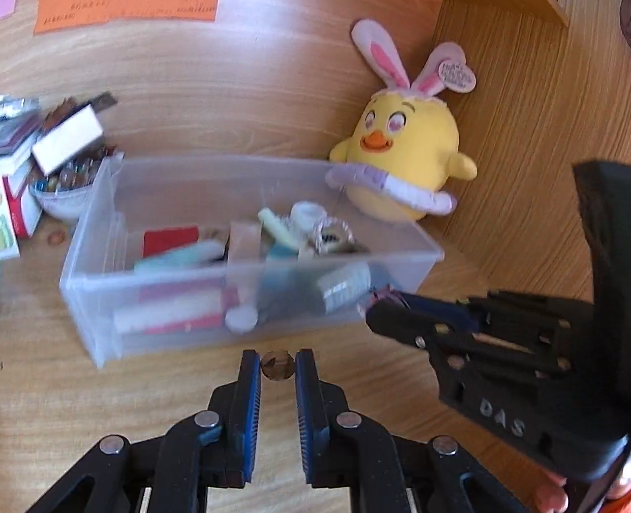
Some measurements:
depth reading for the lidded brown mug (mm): No lidded brown mug visible.
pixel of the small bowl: (63, 197)
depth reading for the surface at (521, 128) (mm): 301
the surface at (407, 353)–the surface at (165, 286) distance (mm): 192
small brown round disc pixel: (278, 365)
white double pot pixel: Can't see any white double pot.
